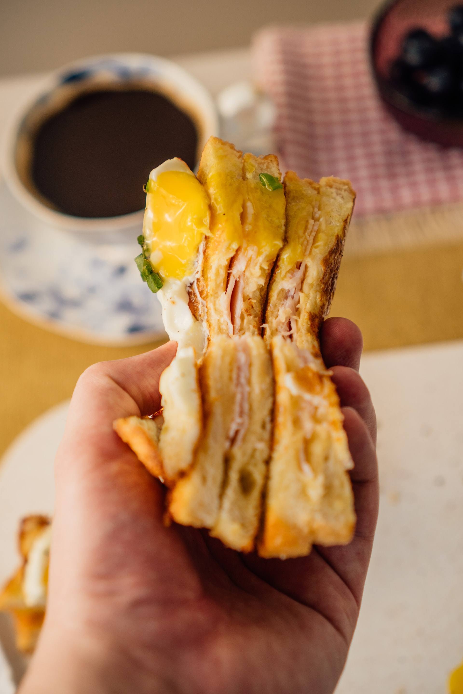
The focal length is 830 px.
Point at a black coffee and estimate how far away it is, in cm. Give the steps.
Pixel: (108, 150)
Endpoints: (35, 184), (186, 114)
Span in the image = sqrt((186 - 35)^2 + (184 - 114)^2) = 166 px
True span ≈ 7.6 cm
Depth = focal length * true span / span in the image = 830 * 7.6 / 166 = 38.0 cm
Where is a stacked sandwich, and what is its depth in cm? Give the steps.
Pixel: (246, 352)
Endpoints: (228, 144), (260, 554)
Span in the image = sqrt((260 - 228)^2 + (554 - 144)^2) = 411 px
True span ≈ 11.1 cm
Depth = focal length * true span / span in the image = 830 * 11.1 / 411 = 22.4 cm
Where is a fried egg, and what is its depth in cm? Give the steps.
Pixel: (176, 246)
Endpoints: (171, 159), (183, 346)
Span in the image = sqrt((183 - 171)^2 + (346 - 159)^2) = 187 px
True span ≈ 5.5 cm
Depth = focal length * true span / span in the image = 830 * 5.5 / 187 = 24.4 cm
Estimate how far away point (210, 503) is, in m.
0.209
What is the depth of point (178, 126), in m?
0.379
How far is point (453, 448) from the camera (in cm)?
35.8
